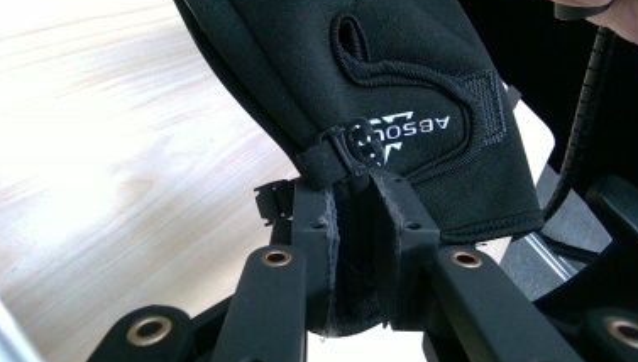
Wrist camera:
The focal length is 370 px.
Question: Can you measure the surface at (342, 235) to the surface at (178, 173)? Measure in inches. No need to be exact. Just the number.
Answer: 7

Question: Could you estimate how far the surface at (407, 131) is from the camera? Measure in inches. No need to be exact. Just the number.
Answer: 5

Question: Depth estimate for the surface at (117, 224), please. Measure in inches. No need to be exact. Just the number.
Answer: 9

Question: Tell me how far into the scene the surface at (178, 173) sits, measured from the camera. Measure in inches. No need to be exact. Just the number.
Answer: 10

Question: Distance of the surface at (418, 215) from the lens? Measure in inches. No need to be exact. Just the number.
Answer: 3

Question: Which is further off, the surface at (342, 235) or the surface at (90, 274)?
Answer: surface at (90, 274)

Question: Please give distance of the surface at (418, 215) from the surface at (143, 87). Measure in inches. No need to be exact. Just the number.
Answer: 10

